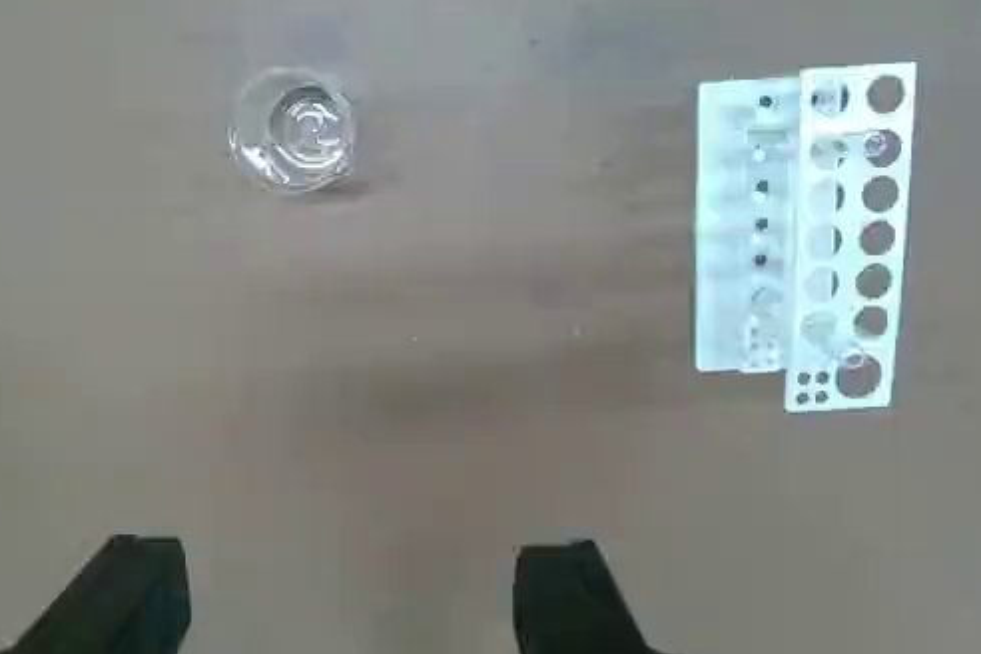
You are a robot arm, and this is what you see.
Estimate depth: the perforated white rack. -> 48 cm.
Estimate the actual length of the perforated white rack. -> 22 cm.
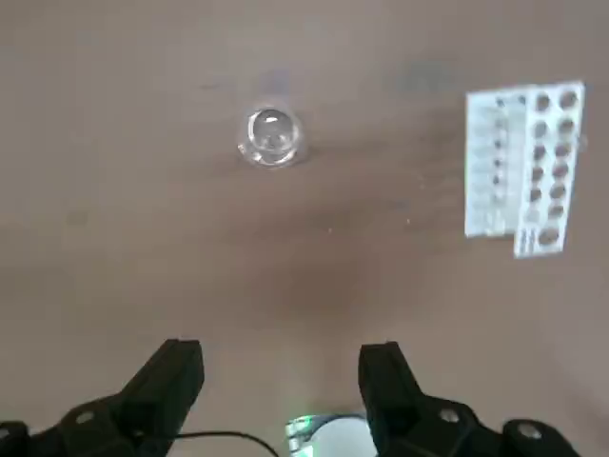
Estimate depth: the perforated white rack. -> 46 cm.
